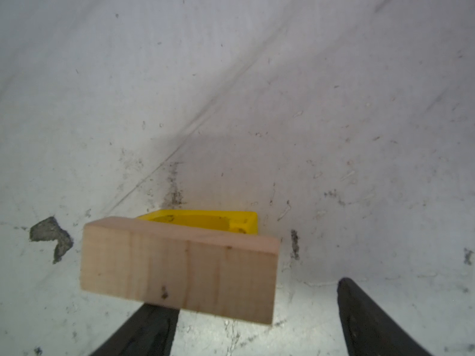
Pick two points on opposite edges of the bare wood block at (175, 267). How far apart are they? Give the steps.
Real size ≈ 7.4 cm
Endpoints: (81, 254), (275, 281)
Size in pixels = √((275 − 81)² + (281 − 254)²) = 196 px
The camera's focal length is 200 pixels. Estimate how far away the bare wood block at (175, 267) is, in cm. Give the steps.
Depth = focal length × real size / size in pixels = 200 × 7.4 / 196 = 7.6 cm
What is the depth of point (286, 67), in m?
0.109
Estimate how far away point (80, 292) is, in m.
0.128
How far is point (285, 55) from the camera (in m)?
0.109
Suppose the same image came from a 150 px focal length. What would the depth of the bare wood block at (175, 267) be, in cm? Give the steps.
Depth = focal length × real size / size in pixels = 150 × 7.4 / 196 = 5.7 cm
